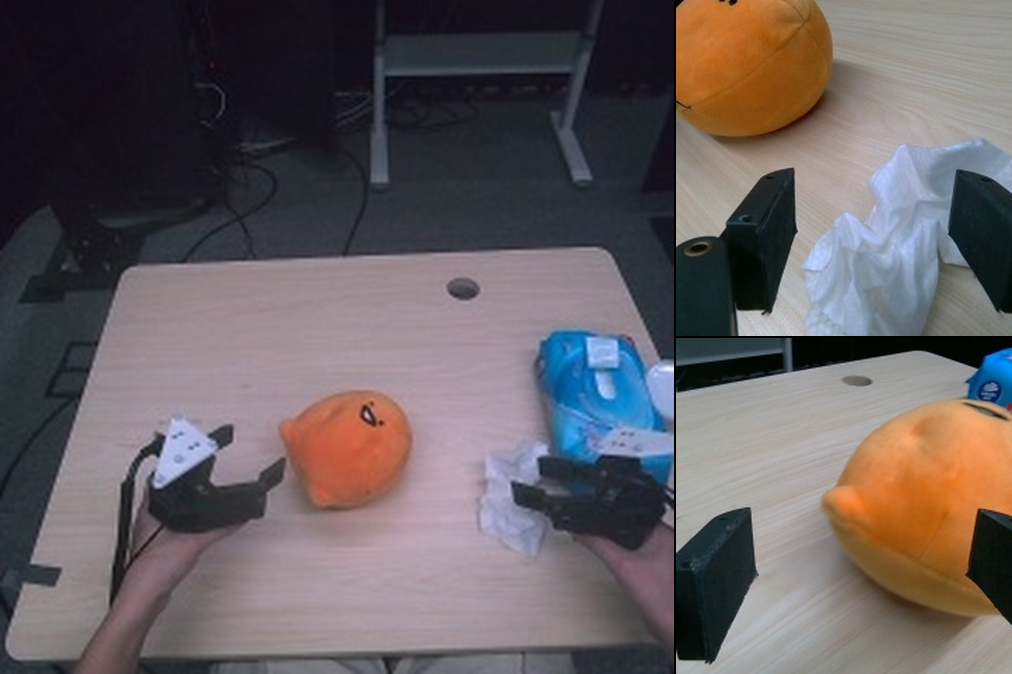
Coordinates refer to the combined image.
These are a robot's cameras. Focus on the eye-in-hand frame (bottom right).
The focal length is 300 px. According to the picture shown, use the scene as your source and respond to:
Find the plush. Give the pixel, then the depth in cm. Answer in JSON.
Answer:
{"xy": [947, 493], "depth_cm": 14.8}

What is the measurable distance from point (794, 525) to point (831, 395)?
10.29 inches

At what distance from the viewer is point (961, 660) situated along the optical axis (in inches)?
6.82

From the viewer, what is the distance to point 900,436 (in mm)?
168

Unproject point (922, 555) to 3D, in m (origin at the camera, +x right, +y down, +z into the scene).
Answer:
(0.039, 0.025, 0.152)

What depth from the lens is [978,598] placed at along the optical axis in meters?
0.146

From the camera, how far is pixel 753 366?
1.991m

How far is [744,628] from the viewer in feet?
0.581

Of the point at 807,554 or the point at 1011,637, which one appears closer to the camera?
the point at 1011,637

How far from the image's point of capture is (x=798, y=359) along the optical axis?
6.335ft

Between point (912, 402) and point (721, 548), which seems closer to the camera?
point (721, 548)

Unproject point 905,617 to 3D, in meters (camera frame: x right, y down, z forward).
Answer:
(0.038, 0.069, 0.190)

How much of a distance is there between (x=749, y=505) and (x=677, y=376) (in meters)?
1.981

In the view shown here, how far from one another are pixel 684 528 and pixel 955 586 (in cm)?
19.6

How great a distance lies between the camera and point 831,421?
37.8 cm

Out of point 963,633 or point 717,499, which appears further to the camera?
point 717,499

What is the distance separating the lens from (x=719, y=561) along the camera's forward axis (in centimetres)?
7.4

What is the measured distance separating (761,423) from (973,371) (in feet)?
1.386
